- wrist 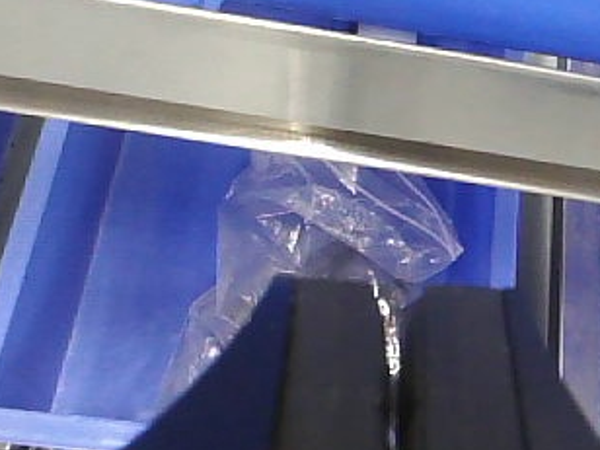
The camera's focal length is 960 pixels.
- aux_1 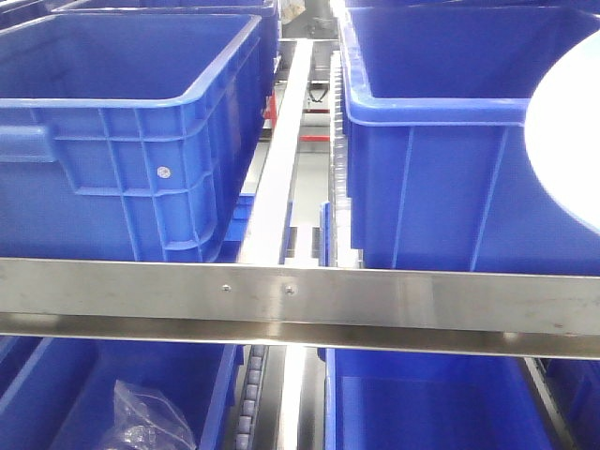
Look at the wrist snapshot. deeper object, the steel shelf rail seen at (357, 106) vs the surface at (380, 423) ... The steel shelf rail seen at (357, 106).
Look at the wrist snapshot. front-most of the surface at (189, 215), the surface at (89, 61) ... The surface at (89, 61).
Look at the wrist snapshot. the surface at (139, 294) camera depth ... 78.4 cm.
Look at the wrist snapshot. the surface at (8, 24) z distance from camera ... 33.1 cm.
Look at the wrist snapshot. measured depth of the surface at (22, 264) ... 65.9 cm.
